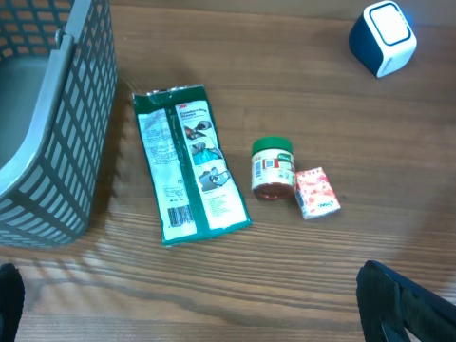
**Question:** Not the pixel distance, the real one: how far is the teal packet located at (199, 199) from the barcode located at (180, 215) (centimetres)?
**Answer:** Roughly 4.0cm

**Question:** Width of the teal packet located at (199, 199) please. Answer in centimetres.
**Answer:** Roughly 12.2cm

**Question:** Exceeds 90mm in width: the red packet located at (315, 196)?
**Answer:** No

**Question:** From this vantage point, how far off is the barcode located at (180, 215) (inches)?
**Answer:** Roughly 18.5in

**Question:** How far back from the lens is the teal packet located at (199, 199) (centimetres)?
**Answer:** Roughly 48.4cm

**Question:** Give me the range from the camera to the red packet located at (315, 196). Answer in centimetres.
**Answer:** Roughly 47.8cm

